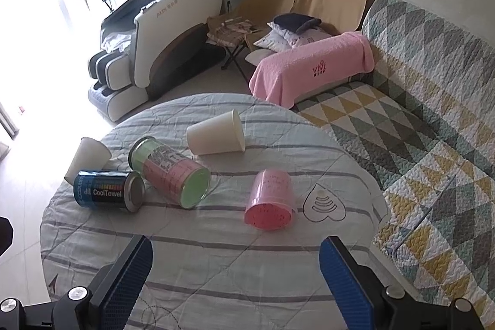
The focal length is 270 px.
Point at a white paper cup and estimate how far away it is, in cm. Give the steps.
Pixel: (221, 134)
Opposite edges: (211, 118), (218, 152)
Size in pixels = sqrt((218 - 211)^2 + (152 - 118)^2) = 35 px
Physical size: about 5.9 cm
Distance = focal length * physical size / size in pixels = 270 * 5.9 / 35 = 45.5 cm
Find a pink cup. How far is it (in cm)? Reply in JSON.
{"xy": [271, 209], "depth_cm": 32.7}
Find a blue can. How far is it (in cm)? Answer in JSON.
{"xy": [123, 190], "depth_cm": 36.9}
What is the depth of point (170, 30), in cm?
163.3
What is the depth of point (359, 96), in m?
1.081
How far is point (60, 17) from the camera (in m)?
1.939
